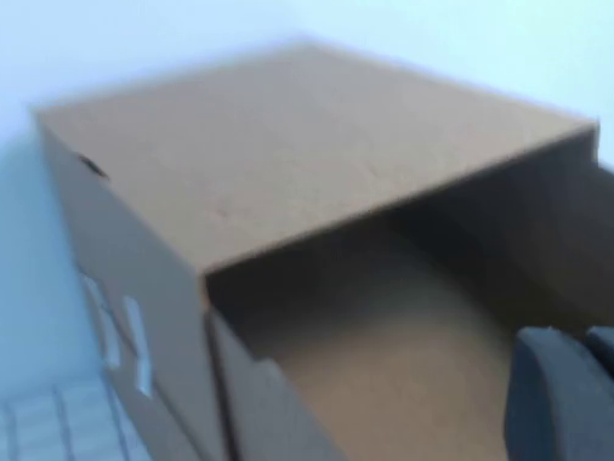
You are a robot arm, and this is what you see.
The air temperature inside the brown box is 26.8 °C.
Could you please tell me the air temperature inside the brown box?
26.8 °C
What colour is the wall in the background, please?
The wall is a pale blue-white.
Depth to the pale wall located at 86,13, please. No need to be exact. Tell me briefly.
The pale wall located at 86,13 appears at a camera distance of 59 cm.
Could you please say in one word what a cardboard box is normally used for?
Storage
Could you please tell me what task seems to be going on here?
Possibly reaching into an open box
